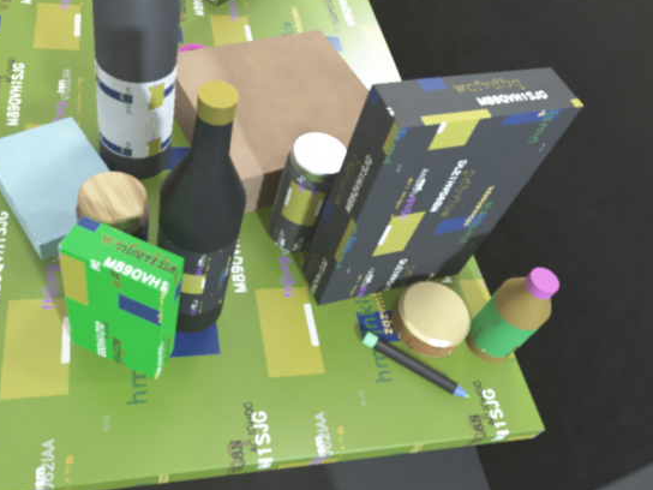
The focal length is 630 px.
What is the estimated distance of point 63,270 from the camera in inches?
20.79

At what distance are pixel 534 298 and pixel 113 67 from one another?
19.55 inches

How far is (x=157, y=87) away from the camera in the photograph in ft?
2.204

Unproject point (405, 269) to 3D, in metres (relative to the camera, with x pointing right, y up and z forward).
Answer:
(0.091, -0.028, 0.741)

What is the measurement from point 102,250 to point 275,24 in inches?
25.67

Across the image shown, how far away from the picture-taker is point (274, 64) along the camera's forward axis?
864mm

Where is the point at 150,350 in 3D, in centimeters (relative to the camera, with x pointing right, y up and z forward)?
(-16.5, -9.8, 58.6)

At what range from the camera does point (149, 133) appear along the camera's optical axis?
720 mm

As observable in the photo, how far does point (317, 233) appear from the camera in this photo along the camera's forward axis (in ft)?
2.289

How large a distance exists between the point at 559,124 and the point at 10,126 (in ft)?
2.112

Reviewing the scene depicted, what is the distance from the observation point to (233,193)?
20.79 inches

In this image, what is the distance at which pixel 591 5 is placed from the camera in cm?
102.2

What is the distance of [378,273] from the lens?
72.2 centimetres

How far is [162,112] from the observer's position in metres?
0.708

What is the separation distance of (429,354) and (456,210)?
0.169 meters

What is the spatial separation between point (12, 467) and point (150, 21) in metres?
0.433

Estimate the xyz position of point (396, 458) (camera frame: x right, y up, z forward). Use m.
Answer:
(0.144, -0.442, 1.334)
